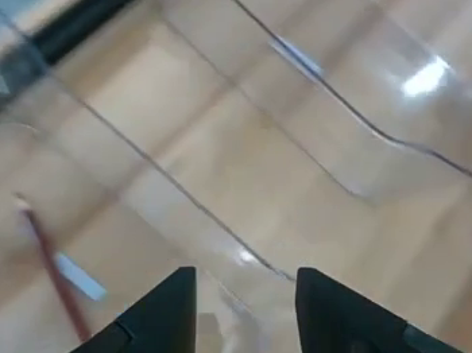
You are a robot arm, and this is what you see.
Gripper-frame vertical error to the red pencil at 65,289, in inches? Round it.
3 down
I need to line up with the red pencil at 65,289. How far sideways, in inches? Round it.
4 to the left
